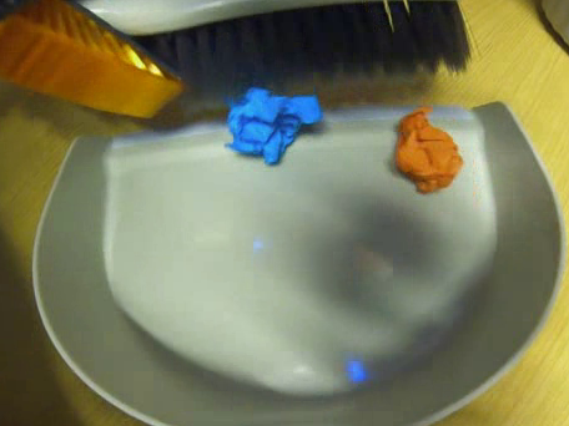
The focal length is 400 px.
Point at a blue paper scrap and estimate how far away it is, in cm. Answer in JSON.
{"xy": [268, 123], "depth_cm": 17.2}
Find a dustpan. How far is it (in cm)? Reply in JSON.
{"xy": [293, 292], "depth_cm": 17.3}
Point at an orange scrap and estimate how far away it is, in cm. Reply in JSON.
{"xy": [428, 150], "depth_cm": 16.8}
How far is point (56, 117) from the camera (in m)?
0.236
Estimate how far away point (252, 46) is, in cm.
14.2
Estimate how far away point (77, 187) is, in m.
0.175
